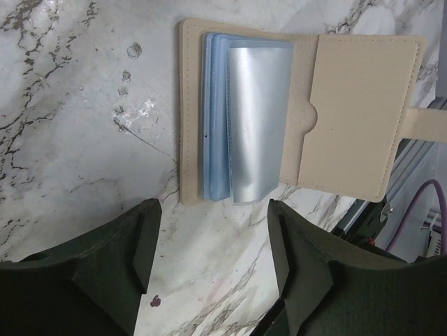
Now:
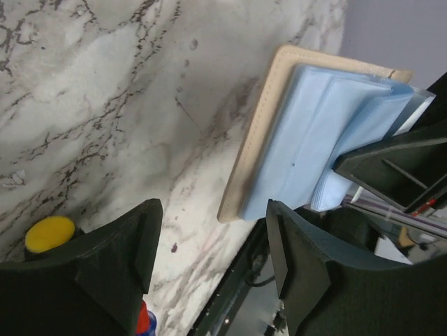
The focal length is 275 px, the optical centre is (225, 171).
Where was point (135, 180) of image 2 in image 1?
[64, 226]
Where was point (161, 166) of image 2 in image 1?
[108, 206]
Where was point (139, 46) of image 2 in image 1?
[28, 60]
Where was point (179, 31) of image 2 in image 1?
[103, 35]
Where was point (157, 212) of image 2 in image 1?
on the gripper
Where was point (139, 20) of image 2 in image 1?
[19, 26]
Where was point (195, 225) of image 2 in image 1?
[189, 273]
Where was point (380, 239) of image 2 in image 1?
out of view
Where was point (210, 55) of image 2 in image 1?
[171, 61]
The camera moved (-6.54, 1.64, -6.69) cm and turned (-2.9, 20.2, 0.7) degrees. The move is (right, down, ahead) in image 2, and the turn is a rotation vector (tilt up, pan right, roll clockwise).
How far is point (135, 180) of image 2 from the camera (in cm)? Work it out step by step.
Match in image 1: (64, 226)
Lens distortion: small
Without the rotation = (64, 226) rotated by (2.9, -20.2, -0.7) degrees = (-105, 232)
Disparity in x = -105 - 135 = -240 px
Pixels from centre = -105 - 225 = -330 px
Depth = (focal length * move right - pixels from centre * move ahead) / disparity = (275 * (-6.54) - (-330) * (-6.69)) / (-240) = (-1798.5 - 2207.7) / (-240) = -4006.2 / (-240) = 16.7 cm
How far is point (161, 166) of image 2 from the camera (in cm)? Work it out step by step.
Match in image 1: (108, 206)
Lens distortion: small
Without the rotation = (108, 206) rotated by (2.9, -20.2, -0.7) degrees = (-32, 202)
Disparity in x = -32 - 161 = -193 px
Pixels from centre = -32 - 225 = -257 px
Depth = (focal length * move right - pixels from centre * move ahead) / disparity = (275 * (-6.54) - (-257) * (-6.69)) / (-193) = (-1798.5 - 1719.33) / (-193) = -3517.83 / (-193) = 18.2 cm
